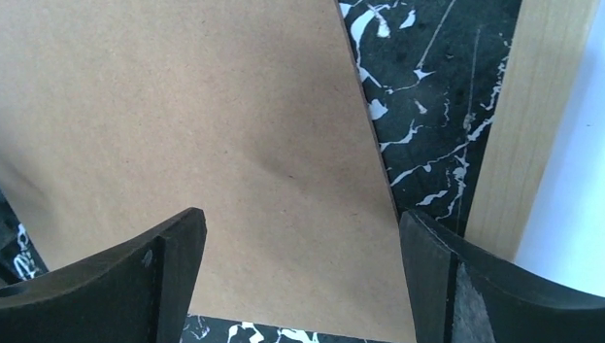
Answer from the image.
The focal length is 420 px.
The distance from the camera to pixel 45,40 is 21 centimetres.
The distance from the camera to pixel 108,292 is 8 centimetres.
The distance from the camera to pixel 265,30 is 15 centimetres.
The distance from the camera to pixel 358,308 is 18 centimetres.
The distance from the camera to pixel 125,112 is 20 centimetres.
The distance from the camera to pixel 590,62 is 10 centimetres.
The range from the camera to pixel 341,306 is 19 centimetres.
